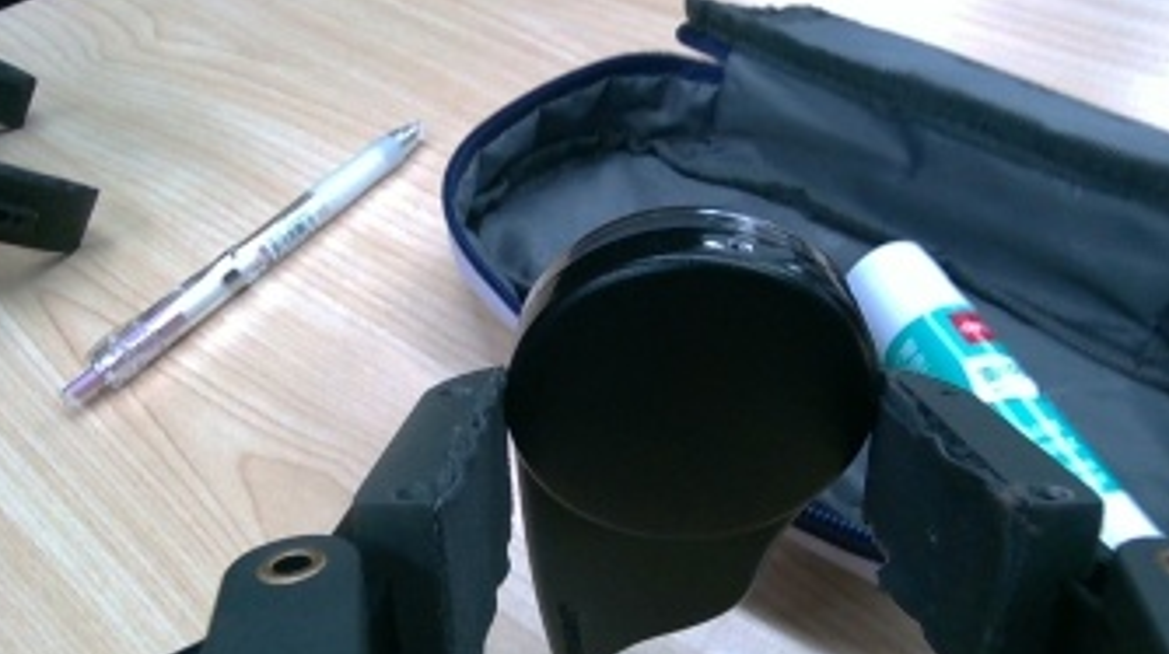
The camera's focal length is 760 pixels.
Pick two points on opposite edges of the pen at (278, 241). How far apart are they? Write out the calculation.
Physical span ≈ 14.2 cm
Edges: (63, 398), (419, 139)
Span in pixels = √((419 − 63)² + (398 − 139)²) = 440 px
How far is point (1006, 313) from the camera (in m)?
0.214
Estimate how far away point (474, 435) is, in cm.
8.0
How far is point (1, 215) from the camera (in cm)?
23.2
